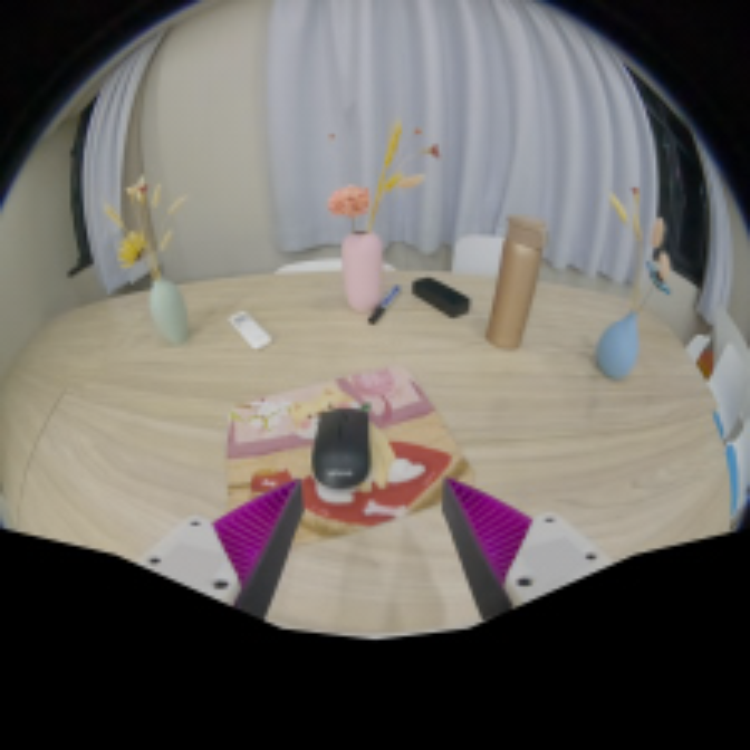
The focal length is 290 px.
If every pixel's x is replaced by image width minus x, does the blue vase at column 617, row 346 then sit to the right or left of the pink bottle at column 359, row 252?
Left.

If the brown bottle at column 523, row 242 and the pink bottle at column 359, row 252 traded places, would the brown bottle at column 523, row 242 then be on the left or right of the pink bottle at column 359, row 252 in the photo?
Left.

